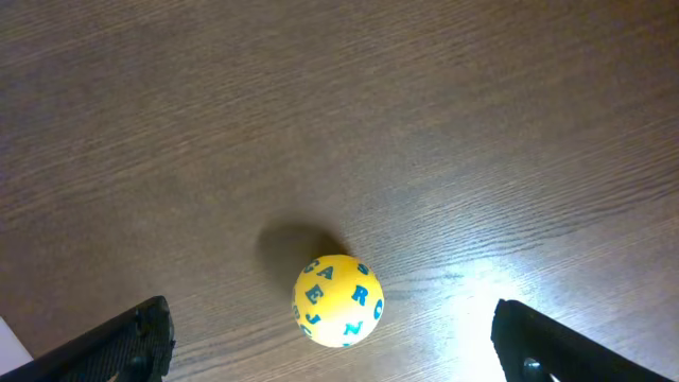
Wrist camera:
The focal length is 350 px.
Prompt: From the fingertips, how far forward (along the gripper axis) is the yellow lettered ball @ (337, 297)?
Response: Something like 4.2 inches.

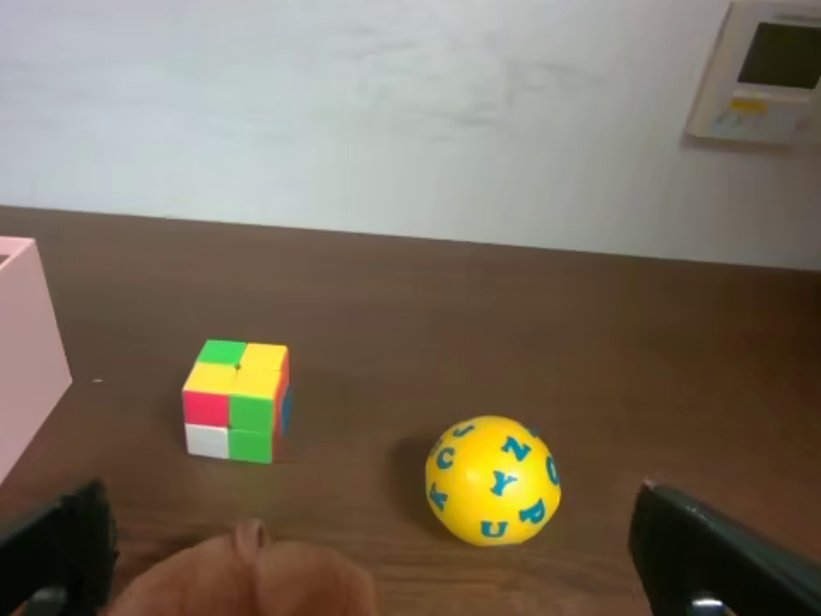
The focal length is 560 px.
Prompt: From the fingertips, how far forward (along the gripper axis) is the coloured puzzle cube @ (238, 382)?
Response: Something like 7.3 inches.

